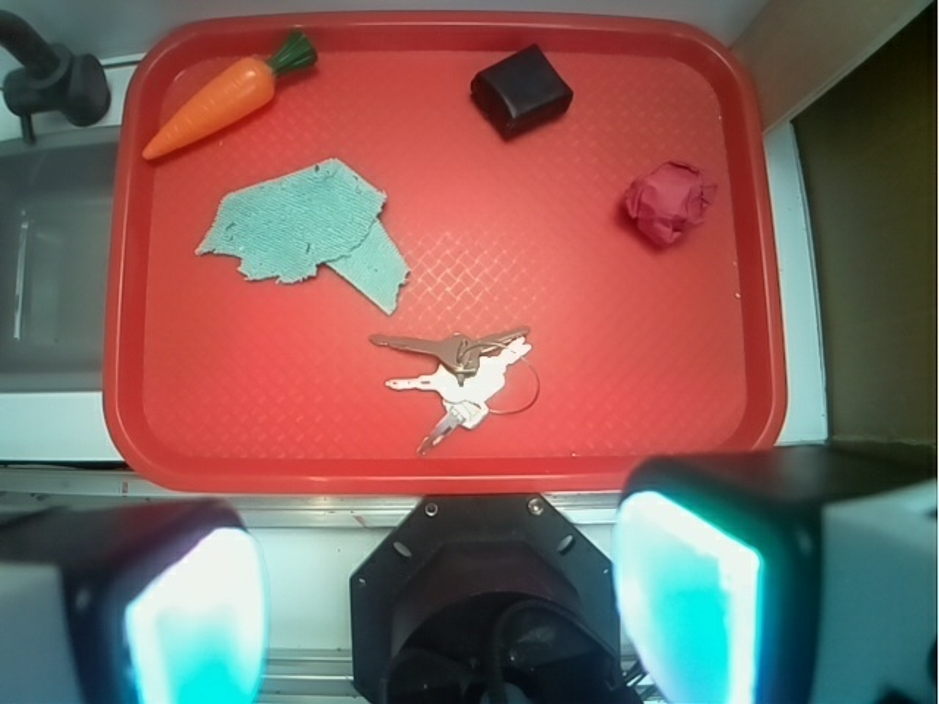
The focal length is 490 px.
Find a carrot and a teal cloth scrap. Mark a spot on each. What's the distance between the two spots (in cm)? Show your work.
Carrot: pixel (220, 99), depth ≈ 28.0 cm
Teal cloth scrap: pixel (302, 231), depth ≈ 28.8 cm
Offset in the image plane ≈ 9.4 cm
Depth offset = 28.8 - 28.0 = 0.8 cm
Straight-line distance = √(offset in the image plane² + depth offset²) = √(9.4² + 0.8²) = 9.4 cm
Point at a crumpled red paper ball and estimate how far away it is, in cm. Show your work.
Location: (669, 203)
Opposite edges: (637, 227), (701, 173)
Apparent span = √((701 - 637)² + (227 - 173)²) = 84 px
True span ≈ 4.9 cm
Distance from the camera = focal length · true span / apparent span = 490 · 4.9 / 84 = 28.6 cm
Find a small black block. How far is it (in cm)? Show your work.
Location: (523, 90)
Opposite edges: (483, 113), (557, 73)
Apparent span = √((557 - 483)² + (113 - 73)²) = 84 px
True span ≈ 5.0 cm
Distance from the camera = focal length · true span / apparent span = 490 · 5.0 / 84 = 29.2 cm
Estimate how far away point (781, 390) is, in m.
0.286
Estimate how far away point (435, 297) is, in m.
0.295
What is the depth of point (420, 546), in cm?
27.1
